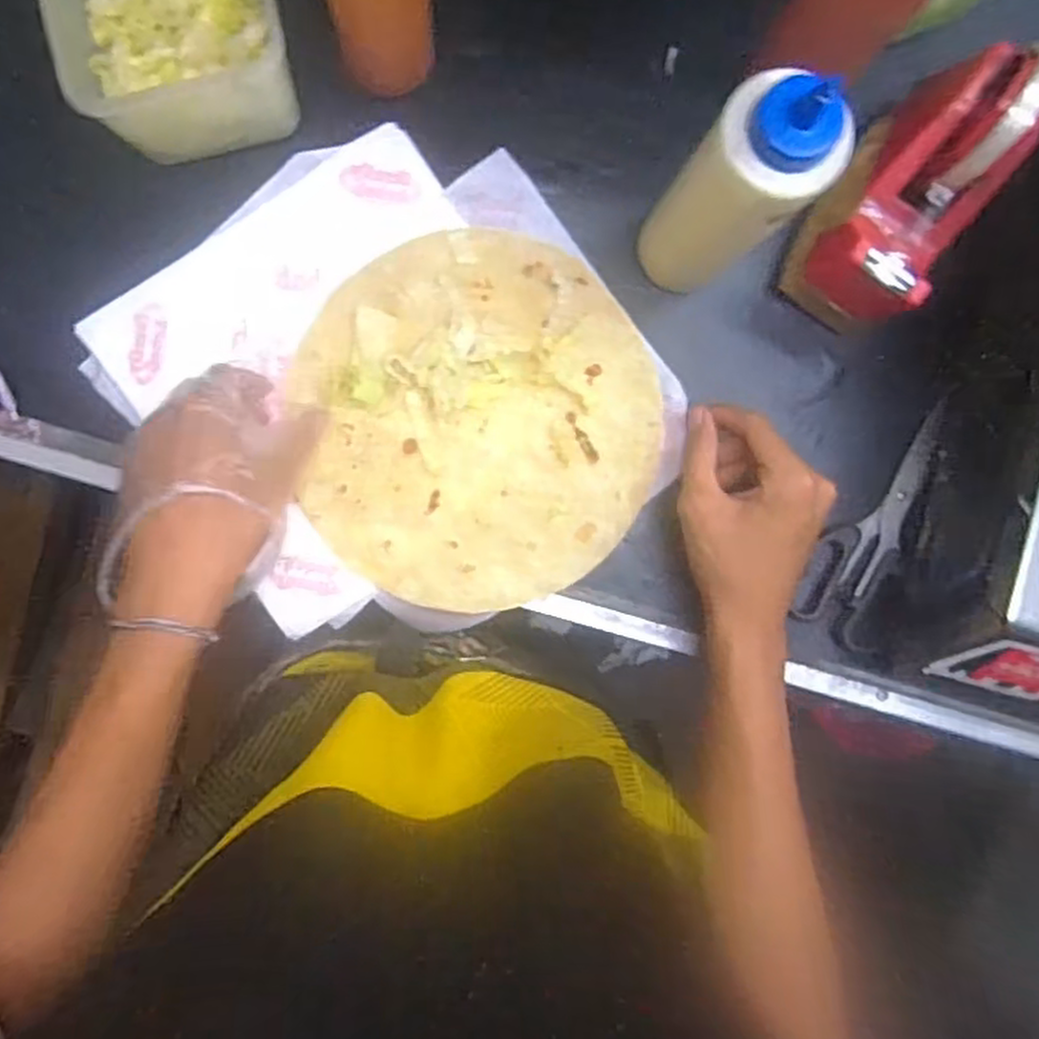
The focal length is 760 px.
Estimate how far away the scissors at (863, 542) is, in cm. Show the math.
Edges: (942, 398), (843, 649)
Physical size across the line of sight ≈ 18.3 cm
Size in the image = √((942 − 843)² + (649 − 398)²) = 270 px
Depth = focal length × physical size ÷ size in the image = 760 × 18.3 ÷ 270 = 51.5 cm
